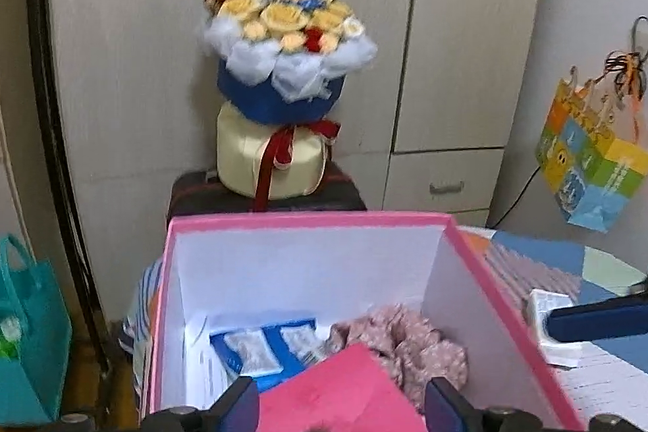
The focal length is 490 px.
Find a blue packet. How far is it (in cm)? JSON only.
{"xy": [263, 347], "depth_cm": 34.5}
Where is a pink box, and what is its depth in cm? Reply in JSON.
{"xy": [312, 225], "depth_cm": 34.2}
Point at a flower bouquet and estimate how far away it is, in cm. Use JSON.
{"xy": [289, 83], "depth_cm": 64.1}
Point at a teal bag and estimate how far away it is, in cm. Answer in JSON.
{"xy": [2, 340], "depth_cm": 78.9}
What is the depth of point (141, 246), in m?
1.020
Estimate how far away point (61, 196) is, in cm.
67.1
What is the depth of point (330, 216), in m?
0.343
